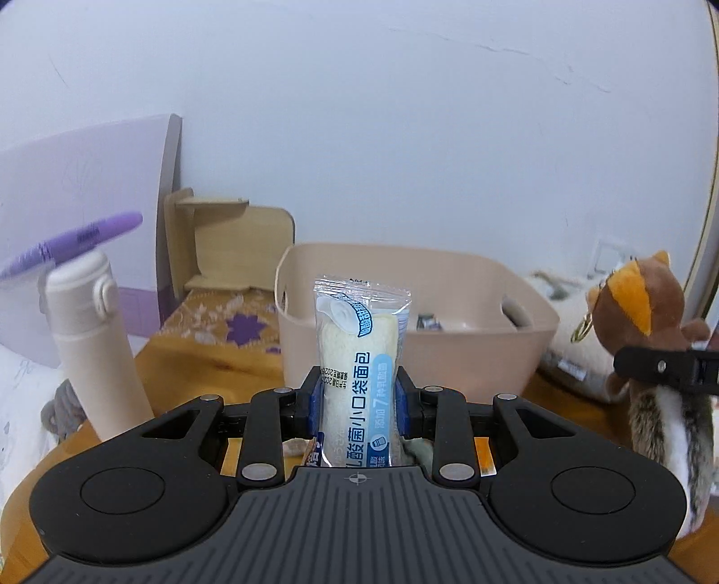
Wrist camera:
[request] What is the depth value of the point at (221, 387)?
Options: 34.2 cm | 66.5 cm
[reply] 34.2 cm
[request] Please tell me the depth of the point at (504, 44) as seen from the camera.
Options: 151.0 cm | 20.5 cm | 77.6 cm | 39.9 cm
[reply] 39.9 cm
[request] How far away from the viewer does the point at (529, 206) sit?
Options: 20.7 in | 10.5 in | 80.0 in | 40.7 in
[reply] 20.7 in
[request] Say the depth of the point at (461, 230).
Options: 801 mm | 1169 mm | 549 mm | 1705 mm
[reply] 549 mm
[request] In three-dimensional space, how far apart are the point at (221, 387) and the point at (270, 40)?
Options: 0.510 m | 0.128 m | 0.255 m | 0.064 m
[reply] 0.510 m
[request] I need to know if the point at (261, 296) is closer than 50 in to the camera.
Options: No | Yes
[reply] Yes
